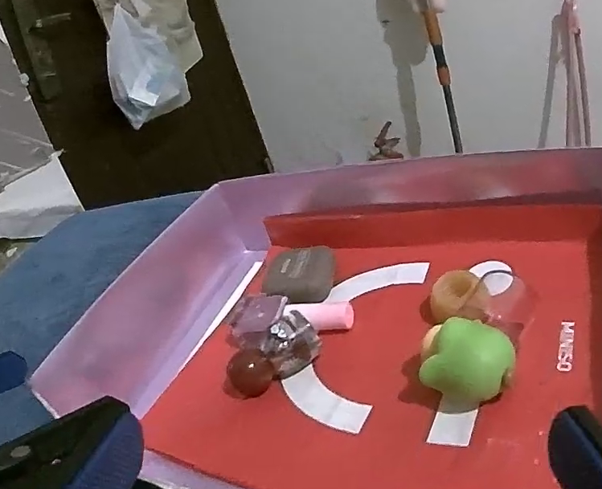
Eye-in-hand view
20cm — is pixel [411, 181] closer than that to the camera?
No
Estimate the real-world distance between pixel [362, 454] and pixel [168, 340]. (in centimetres)
17.5cm
Work out how far pixel [385, 271] is from pixel [411, 181]. (in centimetres)
6.5cm
What's the z-distance of pixel [362, 454] from the camera, in centimetres?
22.2cm
How far off is pixel [513, 267] from whoever took this picture, in centimetres?
29.3cm
what is distance of pixel [168, 340] to the camera
(in centimetres)
34.0cm
Please report how much more distance separates the camera from pixel [227, 34] than from pixel [396, 171]. (in centimetres)
123.4cm
What's the camera's distance to pixel [385, 271], in centimetres?
33.9cm
